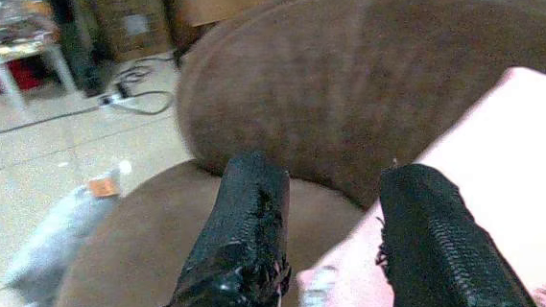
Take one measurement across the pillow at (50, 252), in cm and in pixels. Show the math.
Physical span: about 24.1 cm
Edges: (21, 296), (100, 177)
Span in pixels = sqrt((100 - 21)^2 + (296 - 177)^2) = 143 px
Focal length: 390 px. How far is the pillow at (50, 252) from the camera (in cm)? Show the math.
Depth = focal length * physical span / span in pixels = 390 * 24.1 / 143 = 65.7 cm
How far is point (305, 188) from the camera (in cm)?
71.4
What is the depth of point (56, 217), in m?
0.680
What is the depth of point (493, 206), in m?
0.290
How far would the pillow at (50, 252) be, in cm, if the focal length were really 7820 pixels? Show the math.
Depth = focal length * physical span / span in pixels = 7820 * 24.1 / 143 = 1317.9 cm
